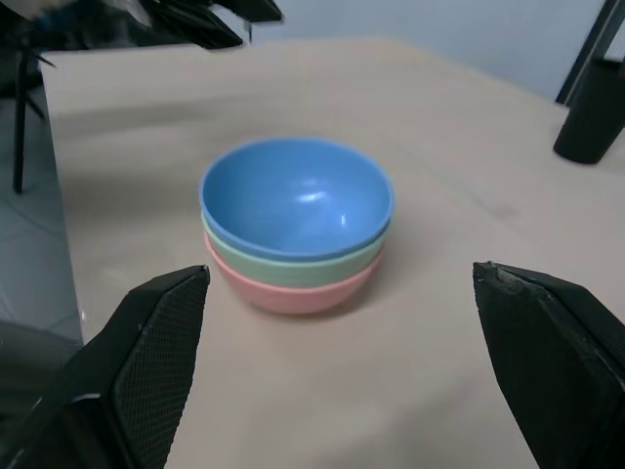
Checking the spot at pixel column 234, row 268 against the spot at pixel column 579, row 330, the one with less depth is the spot at pixel column 579, row 330.
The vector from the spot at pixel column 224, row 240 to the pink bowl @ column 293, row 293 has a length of 5.4 centimetres.
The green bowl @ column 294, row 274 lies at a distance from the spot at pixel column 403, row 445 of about 11.5 centimetres.
